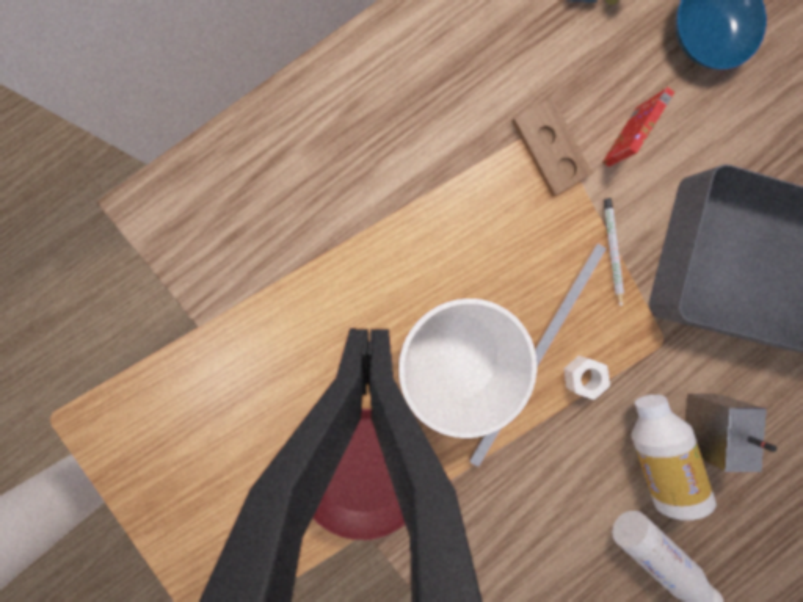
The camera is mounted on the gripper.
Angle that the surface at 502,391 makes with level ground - 76 deg
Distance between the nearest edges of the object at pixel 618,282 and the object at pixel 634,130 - 1.4 inches
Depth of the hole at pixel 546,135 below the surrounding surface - 0.3 inches
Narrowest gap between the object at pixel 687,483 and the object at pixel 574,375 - 1.4 inches
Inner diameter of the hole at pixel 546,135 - 0.8 inches
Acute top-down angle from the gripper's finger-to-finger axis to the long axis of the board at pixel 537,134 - 59 deg
